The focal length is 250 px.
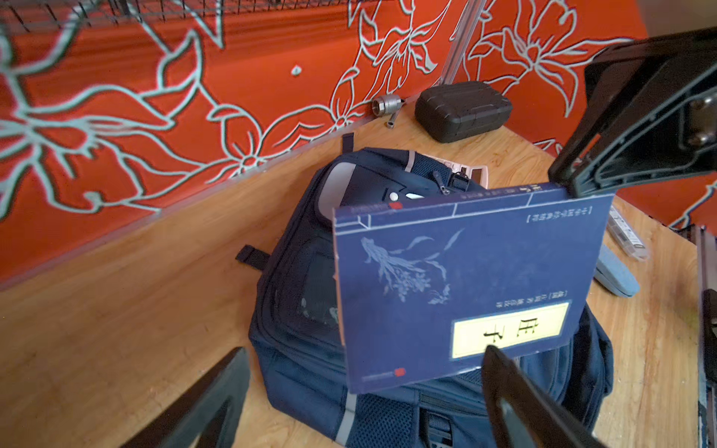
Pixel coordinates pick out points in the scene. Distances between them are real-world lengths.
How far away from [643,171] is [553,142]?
0.72 metres

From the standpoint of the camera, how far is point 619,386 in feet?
1.15

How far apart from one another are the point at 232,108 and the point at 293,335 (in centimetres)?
33.3

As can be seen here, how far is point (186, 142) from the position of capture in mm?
377

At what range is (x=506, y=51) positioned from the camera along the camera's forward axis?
0.71m

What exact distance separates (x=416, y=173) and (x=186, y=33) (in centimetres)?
37.2

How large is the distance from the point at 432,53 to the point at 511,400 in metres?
0.81

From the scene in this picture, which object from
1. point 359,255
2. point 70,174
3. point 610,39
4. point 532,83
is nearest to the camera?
point 359,255

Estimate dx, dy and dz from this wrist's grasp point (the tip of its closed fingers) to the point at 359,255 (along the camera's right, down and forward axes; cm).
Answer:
(-0.2, -2.8, 6.0)

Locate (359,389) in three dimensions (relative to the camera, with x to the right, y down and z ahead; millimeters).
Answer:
(-3, 121, 187)

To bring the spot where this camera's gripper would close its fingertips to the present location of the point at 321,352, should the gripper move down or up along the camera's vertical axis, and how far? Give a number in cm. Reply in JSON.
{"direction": "down", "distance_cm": 8.7}

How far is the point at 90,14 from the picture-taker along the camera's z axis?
0.24m

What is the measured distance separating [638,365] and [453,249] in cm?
45.2

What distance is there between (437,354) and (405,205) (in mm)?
115

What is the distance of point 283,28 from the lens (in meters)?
0.38

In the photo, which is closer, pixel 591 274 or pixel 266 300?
pixel 591 274

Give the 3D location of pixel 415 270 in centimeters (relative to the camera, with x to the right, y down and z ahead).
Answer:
(3.3, 3.3, 16.2)

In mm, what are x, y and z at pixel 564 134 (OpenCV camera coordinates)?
(562, -213, 704)

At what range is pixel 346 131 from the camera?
60.3cm

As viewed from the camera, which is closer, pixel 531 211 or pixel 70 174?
pixel 531 211

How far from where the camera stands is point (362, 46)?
51.4cm

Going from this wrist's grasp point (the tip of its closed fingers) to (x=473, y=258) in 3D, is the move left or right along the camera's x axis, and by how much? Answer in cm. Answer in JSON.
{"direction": "right", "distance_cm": 7.2}

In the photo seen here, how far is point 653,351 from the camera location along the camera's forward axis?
0.39 metres

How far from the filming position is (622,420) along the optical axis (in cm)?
32.5

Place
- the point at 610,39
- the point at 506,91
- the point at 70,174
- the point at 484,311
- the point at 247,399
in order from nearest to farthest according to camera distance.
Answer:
the point at 484,311 < the point at 247,399 < the point at 70,174 < the point at 610,39 < the point at 506,91

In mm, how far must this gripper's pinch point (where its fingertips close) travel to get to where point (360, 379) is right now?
109

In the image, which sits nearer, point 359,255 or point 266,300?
point 359,255
